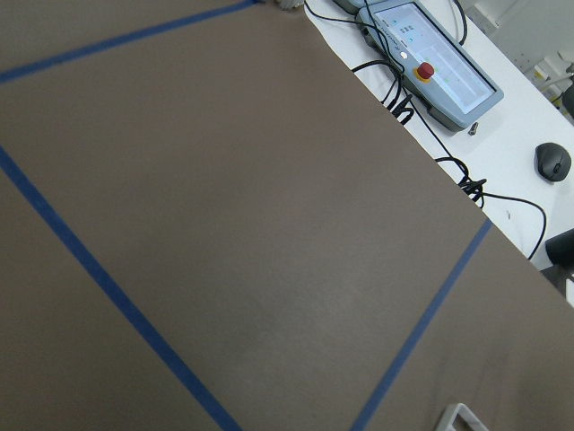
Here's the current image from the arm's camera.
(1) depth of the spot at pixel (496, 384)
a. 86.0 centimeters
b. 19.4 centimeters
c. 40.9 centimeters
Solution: c.
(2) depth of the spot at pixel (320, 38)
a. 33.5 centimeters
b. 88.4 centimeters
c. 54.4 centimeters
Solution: c.
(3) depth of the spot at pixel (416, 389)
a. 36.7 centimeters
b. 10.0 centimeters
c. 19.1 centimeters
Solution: a.
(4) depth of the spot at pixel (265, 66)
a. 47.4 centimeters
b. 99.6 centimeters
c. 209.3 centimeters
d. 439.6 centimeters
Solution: a.
